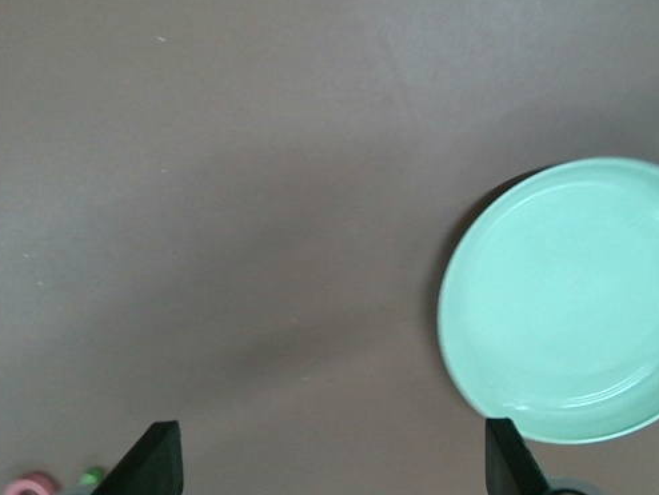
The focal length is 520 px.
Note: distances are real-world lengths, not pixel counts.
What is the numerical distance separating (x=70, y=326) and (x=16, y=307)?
3.8 centimetres

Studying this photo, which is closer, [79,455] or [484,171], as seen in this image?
[484,171]

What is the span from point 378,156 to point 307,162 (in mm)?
46

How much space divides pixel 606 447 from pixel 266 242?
29.9cm

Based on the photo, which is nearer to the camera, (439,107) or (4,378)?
(439,107)

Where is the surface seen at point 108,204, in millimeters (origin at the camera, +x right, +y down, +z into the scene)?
(-145, -28, 350)

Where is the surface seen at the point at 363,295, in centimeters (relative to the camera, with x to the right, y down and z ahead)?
(2.4, 3.3, 35.8)

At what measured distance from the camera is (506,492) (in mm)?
122

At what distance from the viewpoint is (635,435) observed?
375 millimetres

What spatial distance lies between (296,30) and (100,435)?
31.9 cm

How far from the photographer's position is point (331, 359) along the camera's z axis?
1.215ft

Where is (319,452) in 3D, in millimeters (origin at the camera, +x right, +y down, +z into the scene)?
(-7, 154, 389)

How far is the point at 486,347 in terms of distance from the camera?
356mm

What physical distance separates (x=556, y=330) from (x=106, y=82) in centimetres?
34.2

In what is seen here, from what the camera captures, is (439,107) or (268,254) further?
(268,254)

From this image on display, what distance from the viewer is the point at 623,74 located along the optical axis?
1.031 feet

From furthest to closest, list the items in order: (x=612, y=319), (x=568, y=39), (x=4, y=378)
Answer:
(x=4, y=378), (x=612, y=319), (x=568, y=39)

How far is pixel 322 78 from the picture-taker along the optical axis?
1.063 ft

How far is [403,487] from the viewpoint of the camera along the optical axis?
0.39 metres

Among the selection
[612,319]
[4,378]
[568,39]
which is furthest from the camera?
[4,378]

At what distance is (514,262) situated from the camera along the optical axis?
34.4 cm

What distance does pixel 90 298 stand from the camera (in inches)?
14.44

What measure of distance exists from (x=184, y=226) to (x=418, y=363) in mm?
188
